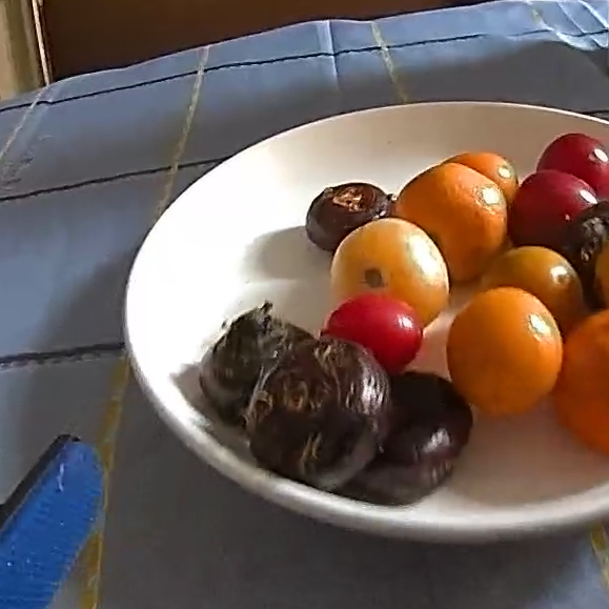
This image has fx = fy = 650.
How wide must the gripper open to fit around the dark brown chestnut-like fruit @ [321, 412]?
=> approximately 37 millimetres
Any idea how far the white plate @ [227, 246] is from the dark brown chestnut-like fruit @ [321, 412]?
=> approximately 138 millimetres
Camera-to-dark brown chestnut-like fruit @ [321, 412] range?
=> approximately 165 millimetres
